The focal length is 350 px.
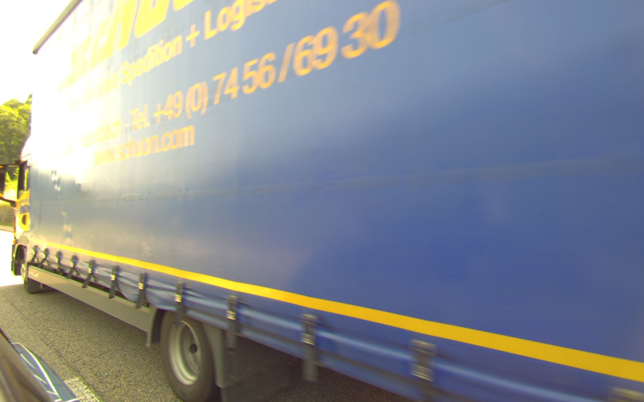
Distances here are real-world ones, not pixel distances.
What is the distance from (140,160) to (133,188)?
0.23m

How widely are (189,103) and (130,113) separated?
39.1 inches

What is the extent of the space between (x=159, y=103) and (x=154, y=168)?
49cm

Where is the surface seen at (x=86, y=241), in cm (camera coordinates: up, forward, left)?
(-40, 352, 243)

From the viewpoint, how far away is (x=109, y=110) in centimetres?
323

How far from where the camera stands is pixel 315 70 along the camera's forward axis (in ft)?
4.76

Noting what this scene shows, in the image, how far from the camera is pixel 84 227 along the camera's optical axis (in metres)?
3.59

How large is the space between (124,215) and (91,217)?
81 cm

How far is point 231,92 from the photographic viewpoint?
189 cm

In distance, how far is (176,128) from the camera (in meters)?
2.48

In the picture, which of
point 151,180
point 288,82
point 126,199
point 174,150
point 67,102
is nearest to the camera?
point 288,82

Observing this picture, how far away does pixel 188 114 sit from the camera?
2.40m

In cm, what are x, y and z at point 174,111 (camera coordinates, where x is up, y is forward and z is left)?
(64, 251, 109)

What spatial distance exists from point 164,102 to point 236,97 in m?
0.86

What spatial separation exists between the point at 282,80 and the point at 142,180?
1811mm

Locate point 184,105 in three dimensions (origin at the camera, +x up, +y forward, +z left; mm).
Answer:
(657, 2418, 978)

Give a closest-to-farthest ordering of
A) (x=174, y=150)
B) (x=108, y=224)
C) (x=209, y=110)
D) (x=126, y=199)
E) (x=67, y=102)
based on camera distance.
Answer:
(x=209, y=110) → (x=174, y=150) → (x=126, y=199) → (x=108, y=224) → (x=67, y=102)

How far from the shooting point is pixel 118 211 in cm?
303

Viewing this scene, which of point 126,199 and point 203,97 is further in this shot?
point 126,199

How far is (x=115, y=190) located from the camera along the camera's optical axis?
3083mm

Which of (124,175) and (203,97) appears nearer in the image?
(203,97)

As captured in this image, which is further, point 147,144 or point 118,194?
point 118,194

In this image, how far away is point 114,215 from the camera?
120 inches
